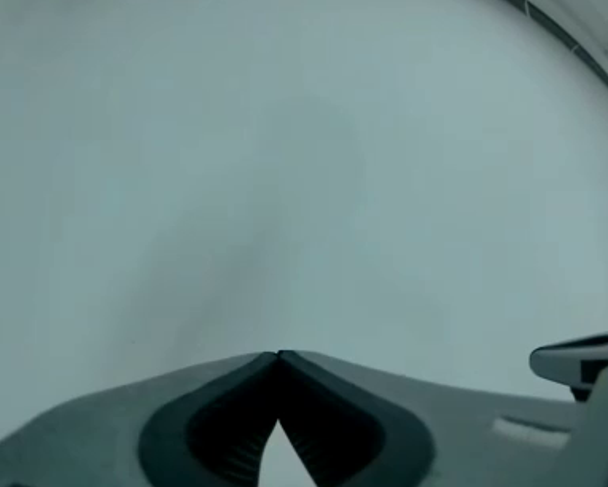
1. Compute the depth of the spot at pixel (x=307, y=193) in camera coordinates. Measure in centimeters. Don't use digits.
forty centimetres
2. Find the depth of the spot at pixel (x=233, y=249). Measure in centimeters. Don't use digits.
thirty-six centimetres
3. Could you estimate how far the spot at pixel (x=266, y=171) is from the camera? Measure in centimeters. Don't use digits.
thirty-nine centimetres
